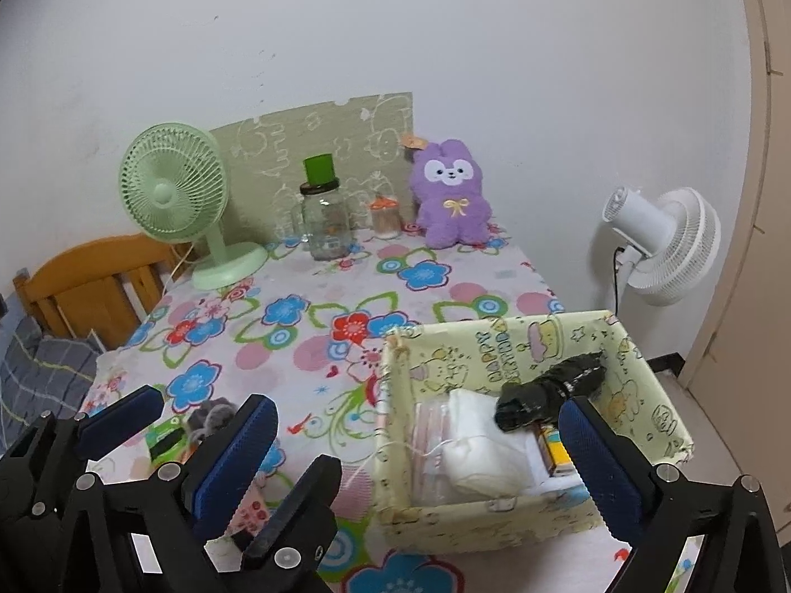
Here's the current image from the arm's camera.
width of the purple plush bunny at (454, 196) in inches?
5.1

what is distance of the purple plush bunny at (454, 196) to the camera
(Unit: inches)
23.4

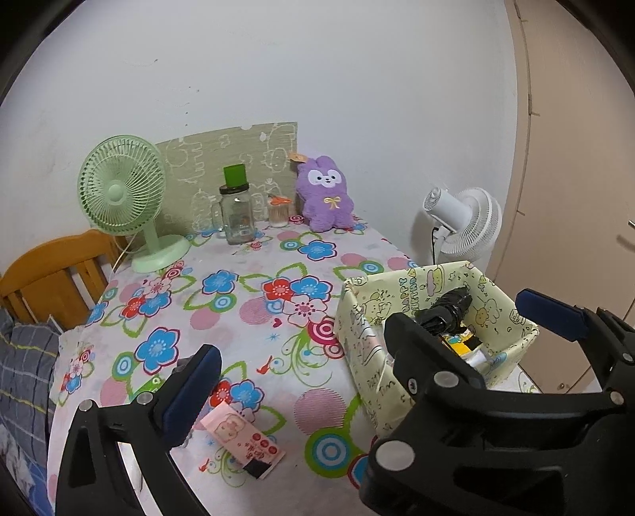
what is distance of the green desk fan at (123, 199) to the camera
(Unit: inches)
13.5

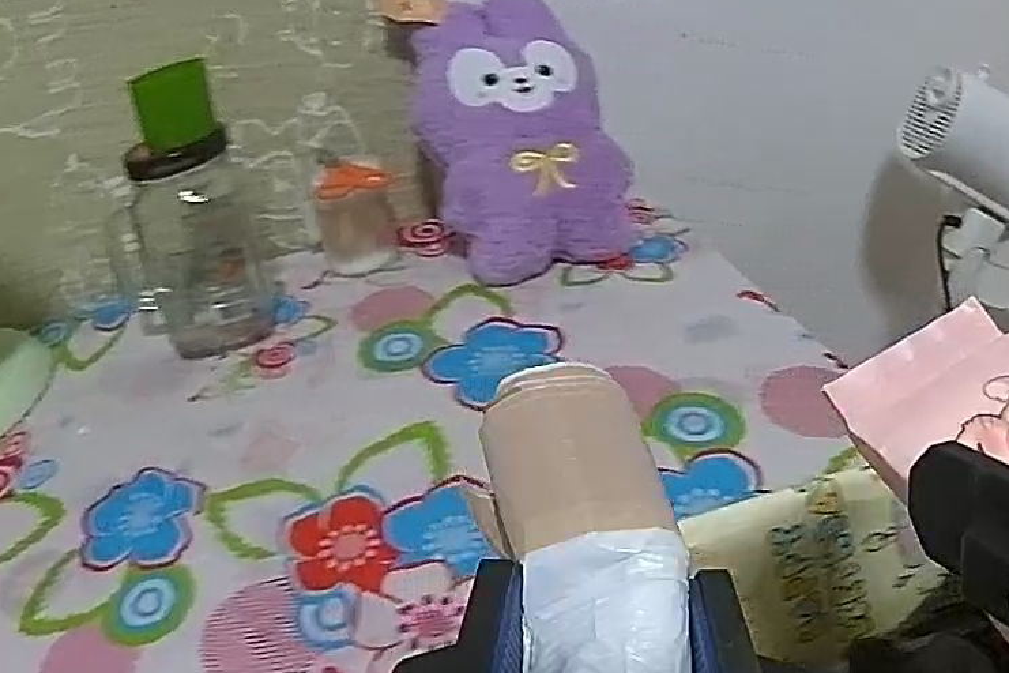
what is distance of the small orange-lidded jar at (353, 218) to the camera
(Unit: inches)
22.7

